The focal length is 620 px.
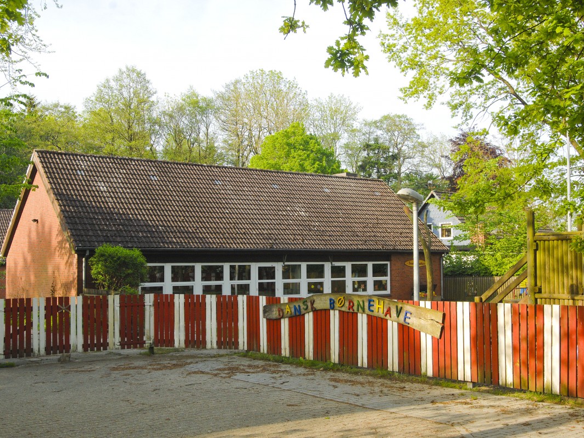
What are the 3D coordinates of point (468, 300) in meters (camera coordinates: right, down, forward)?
(8.99, 4.13, 31.46)

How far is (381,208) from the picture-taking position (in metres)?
31.7

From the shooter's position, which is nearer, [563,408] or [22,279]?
[563,408]

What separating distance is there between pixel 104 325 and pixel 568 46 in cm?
1168

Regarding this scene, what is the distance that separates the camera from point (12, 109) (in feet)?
73.3

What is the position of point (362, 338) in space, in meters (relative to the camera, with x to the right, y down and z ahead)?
(1.37, 2.32, 12.07)

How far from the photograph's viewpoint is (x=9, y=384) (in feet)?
36.9

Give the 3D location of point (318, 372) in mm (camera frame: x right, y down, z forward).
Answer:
(506, 2949, 11874)

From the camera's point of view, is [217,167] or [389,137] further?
[389,137]

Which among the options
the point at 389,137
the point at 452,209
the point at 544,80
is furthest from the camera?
the point at 389,137

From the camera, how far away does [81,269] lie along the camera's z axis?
2068 cm

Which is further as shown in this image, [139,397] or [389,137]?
[389,137]

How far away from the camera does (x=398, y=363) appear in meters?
11.4

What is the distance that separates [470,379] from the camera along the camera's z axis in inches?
405

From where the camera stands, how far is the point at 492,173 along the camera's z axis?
81.9 feet

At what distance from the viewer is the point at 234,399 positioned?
30.9ft

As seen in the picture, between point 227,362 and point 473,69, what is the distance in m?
7.80

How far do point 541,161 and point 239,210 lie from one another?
1509 cm

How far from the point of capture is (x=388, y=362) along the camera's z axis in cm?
1156

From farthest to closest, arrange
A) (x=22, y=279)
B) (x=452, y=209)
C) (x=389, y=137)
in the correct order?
(x=389, y=137) > (x=22, y=279) > (x=452, y=209)

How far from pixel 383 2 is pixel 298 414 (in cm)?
602

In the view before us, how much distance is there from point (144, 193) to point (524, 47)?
17.3 m

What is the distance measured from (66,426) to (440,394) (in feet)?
17.9
